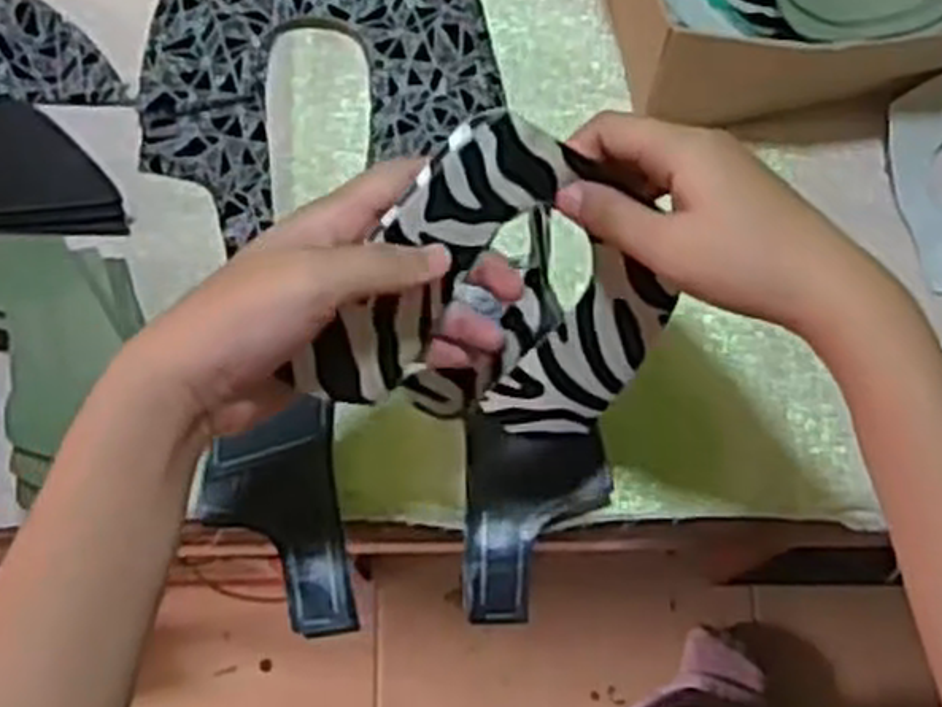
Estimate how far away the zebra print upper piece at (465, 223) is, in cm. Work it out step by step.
Edges: (517, 113), (335, 404)
Actual size ≈ 13.6 cm
Size in the image = sqrt((517 - 335)^2 + (404 - 113)^2) = 343 px
Focal length ≈ 1230 px
Depth = focal length * actual size / size in the image = 1230 * 13.6 / 343 = 48.8 cm
